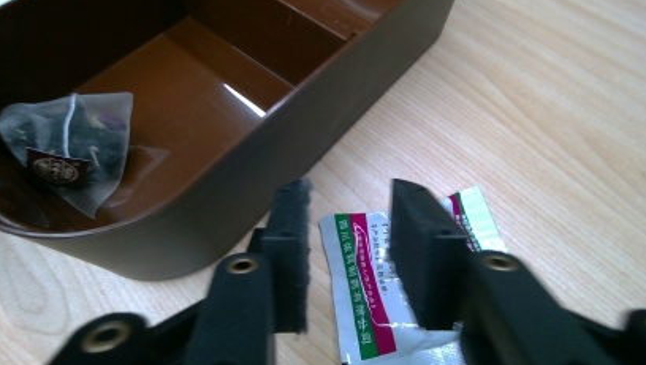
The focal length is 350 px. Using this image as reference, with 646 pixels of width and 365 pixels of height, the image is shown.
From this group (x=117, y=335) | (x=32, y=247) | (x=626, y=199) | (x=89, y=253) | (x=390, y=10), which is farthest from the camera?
(x=626, y=199)

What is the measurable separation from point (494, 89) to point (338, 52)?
0.12 m

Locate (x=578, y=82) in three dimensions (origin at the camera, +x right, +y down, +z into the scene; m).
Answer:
(0.151, -0.059, 0.203)

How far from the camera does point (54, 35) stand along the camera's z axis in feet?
0.52

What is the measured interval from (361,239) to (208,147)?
8.7cm

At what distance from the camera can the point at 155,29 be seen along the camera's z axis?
19.6 cm

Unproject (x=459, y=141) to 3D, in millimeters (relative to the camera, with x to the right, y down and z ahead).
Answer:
(72, -22, 181)

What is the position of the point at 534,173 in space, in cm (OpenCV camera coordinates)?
(10.8, -0.5, 17.5)

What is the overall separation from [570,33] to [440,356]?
0.22 metres

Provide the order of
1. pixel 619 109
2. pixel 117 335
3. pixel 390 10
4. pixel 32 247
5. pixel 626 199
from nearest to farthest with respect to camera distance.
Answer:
1. pixel 117 335
2. pixel 390 10
3. pixel 32 247
4. pixel 626 199
5. pixel 619 109

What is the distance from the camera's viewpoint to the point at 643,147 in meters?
0.18

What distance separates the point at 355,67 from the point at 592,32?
19.3 cm

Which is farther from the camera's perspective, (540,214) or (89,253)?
(540,214)

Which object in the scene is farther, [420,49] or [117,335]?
[420,49]

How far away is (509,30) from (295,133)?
7.05 inches

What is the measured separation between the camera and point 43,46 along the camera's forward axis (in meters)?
0.16

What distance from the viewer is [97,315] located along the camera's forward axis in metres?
0.14

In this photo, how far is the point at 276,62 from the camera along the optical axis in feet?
0.60

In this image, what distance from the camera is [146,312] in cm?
13.9

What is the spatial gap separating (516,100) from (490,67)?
0.03m

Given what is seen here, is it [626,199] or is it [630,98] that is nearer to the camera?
[626,199]

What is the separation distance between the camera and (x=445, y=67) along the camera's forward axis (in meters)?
0.20

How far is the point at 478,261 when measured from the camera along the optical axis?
6.7 cm
